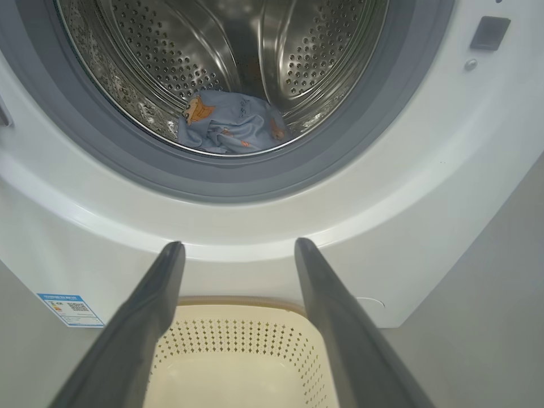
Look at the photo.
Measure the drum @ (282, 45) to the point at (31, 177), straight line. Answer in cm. 42.2cm
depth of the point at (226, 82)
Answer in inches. 20.0in
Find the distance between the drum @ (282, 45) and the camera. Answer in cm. 47.1cm
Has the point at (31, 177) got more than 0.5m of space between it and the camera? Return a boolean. false
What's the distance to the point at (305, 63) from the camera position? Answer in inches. 18.9in
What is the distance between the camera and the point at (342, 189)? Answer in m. 0.282m
